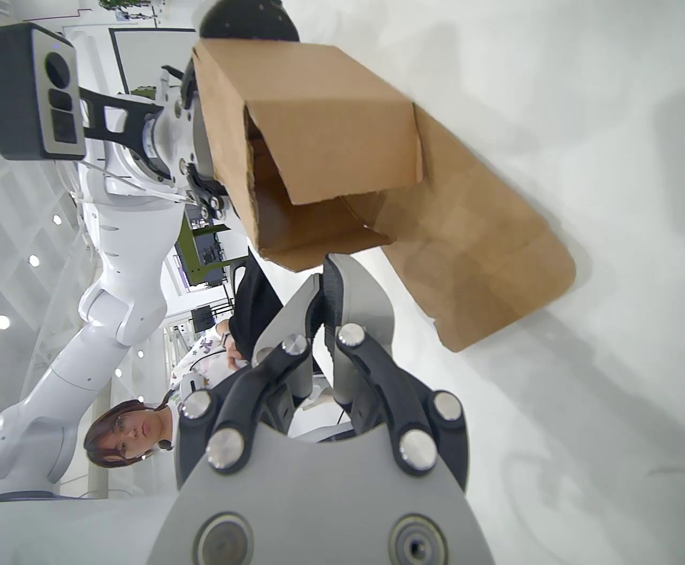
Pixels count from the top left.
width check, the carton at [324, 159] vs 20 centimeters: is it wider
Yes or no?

no

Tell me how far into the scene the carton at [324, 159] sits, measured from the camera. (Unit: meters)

That's 0.101 meters.

